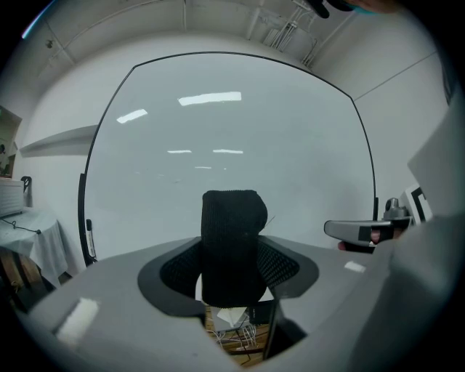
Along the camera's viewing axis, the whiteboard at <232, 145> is 24.8 centimeters out.
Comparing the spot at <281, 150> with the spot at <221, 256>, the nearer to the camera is the spot at <221, 256>.
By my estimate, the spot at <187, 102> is 25.4 centimeters from the camera.
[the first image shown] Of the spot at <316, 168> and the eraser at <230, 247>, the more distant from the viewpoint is the spot at <316, 168>.
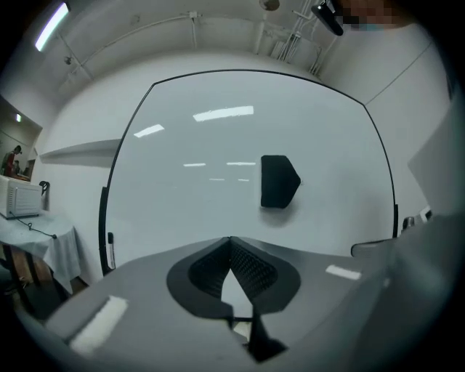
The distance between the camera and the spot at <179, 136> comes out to 28.8 centimeters.
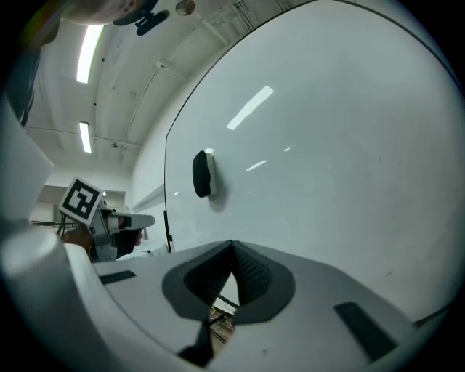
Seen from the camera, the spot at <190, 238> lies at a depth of 36.9 centimeters.
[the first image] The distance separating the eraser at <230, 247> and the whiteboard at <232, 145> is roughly 21.9 centimeters.
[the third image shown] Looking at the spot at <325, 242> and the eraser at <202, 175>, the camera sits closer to the spot at <325, 242>.
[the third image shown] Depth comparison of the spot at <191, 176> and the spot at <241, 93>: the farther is the spot at <191, 176>.
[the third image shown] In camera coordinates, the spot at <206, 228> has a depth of 29.0 centimeters.
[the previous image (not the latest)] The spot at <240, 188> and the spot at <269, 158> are 9.7 centimeters apart.
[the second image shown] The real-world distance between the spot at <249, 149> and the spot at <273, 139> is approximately 7.3 centimeters.
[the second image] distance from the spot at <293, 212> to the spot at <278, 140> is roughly 18.4 centimeters
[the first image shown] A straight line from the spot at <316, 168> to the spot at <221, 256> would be 31.9 centimeters long.
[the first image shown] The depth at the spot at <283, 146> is 25.4 centimeters.
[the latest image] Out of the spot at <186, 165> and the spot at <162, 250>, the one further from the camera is the spot at <162, 250>.
